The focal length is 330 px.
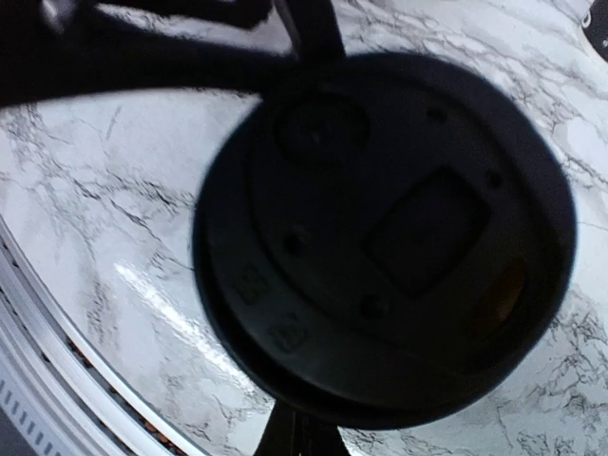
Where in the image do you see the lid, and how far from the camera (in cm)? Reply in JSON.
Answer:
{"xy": [389, 229], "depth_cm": 5.8}

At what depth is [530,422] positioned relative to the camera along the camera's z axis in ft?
0.498

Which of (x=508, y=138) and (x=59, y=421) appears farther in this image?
(x=59, y=421)

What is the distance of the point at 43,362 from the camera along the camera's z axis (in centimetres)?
17.4

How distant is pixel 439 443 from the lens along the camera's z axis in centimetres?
15.4

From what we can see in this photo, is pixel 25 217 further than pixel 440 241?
Yes

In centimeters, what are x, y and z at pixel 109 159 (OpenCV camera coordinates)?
(-12.8, -4.5, 19.7)

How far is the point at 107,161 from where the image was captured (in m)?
0.196

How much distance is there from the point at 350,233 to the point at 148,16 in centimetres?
27.8

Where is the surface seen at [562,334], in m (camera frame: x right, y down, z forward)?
(0.180, 0.074, 0.162)

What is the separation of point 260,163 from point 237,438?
16.9 cm

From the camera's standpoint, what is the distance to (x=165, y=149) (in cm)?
19.6

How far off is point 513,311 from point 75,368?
240 millimetres

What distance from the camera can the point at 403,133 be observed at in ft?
0.200

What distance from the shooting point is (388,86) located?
0.207 ft

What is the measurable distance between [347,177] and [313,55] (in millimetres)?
30

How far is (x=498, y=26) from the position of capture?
0.209 m

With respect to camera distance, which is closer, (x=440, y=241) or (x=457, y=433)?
(x=440, y=241)
